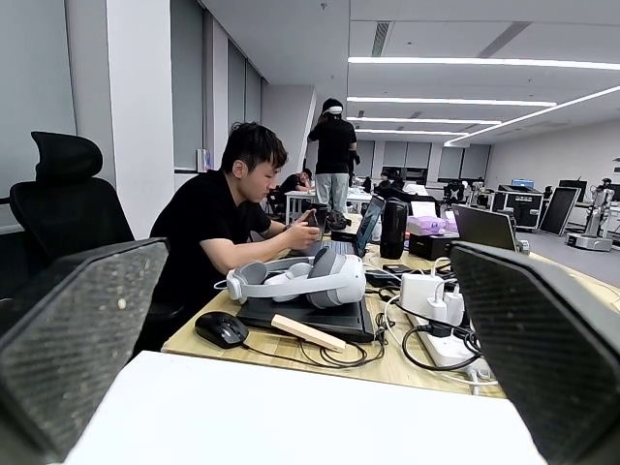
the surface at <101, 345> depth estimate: 6.1 cm
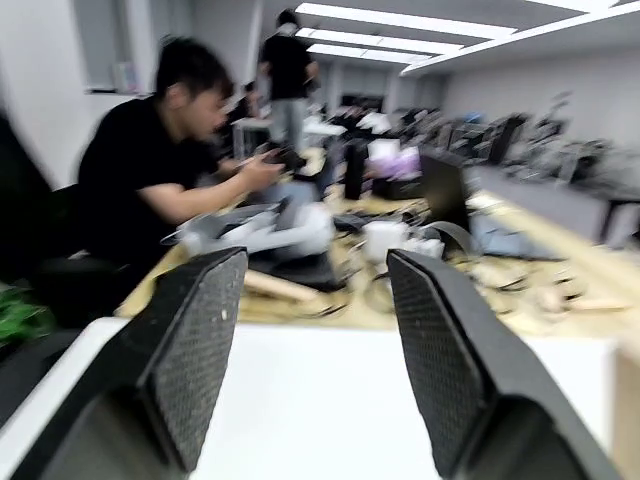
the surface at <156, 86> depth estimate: 83.9 cm
